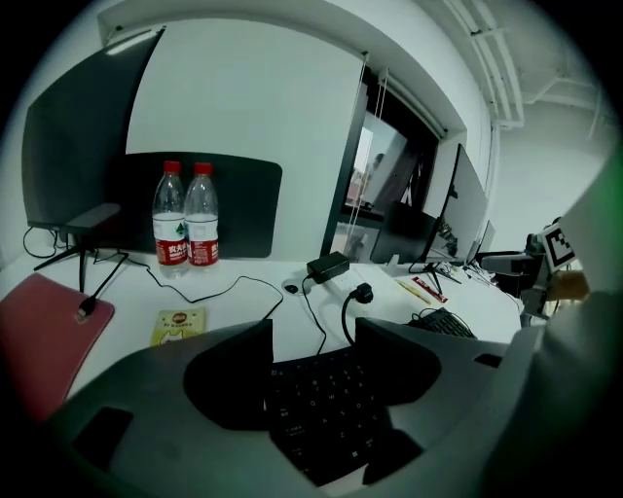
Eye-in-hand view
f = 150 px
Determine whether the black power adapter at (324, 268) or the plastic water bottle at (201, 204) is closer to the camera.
The plastic water bottle.
